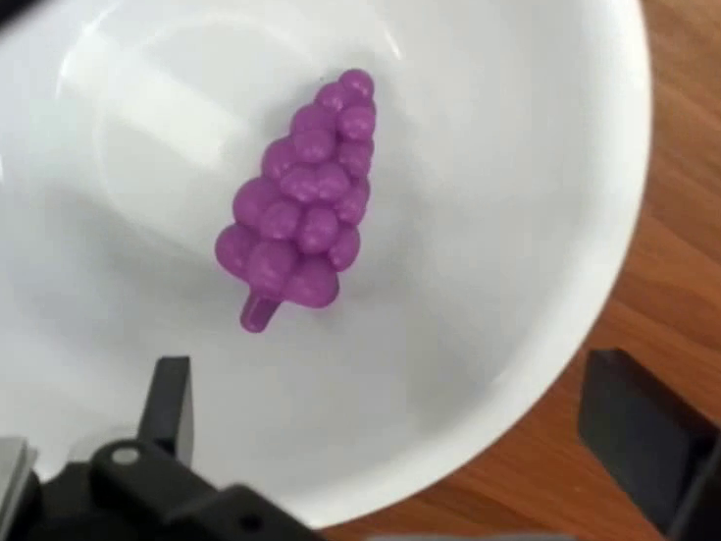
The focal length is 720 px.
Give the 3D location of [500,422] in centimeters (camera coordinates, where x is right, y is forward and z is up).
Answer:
(3.9, 20.7, -4.3)

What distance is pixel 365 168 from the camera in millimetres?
223

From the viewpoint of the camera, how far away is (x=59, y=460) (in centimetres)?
20.4

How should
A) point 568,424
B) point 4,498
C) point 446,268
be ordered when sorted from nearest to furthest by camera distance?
1. point 4,498
2. point 446,268
3. point 568,424

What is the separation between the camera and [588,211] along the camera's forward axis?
0.189 m

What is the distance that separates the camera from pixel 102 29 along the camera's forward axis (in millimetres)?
220

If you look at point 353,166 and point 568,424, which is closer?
point 353,166

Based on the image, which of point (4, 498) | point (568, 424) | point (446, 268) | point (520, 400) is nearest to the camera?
point (4, 498)

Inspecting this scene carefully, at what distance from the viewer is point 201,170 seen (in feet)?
0.784

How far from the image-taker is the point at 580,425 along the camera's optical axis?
16.9cm

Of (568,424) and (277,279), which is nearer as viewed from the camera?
(277,279)

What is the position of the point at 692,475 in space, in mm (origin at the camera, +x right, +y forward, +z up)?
(56, 130, -35)

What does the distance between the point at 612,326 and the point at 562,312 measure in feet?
0.309

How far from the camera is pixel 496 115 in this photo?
21.3 cm

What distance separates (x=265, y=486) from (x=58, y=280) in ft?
0.320

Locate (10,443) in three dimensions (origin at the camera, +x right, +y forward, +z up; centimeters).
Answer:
(-5.5, 10.6, -2.7)

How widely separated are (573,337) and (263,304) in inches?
3.58

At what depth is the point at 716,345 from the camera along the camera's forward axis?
29.0 cm

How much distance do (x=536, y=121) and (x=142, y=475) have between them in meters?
0.141

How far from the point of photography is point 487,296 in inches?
8.42

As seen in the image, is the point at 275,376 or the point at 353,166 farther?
the point at 275,376

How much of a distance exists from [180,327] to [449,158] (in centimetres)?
10.7
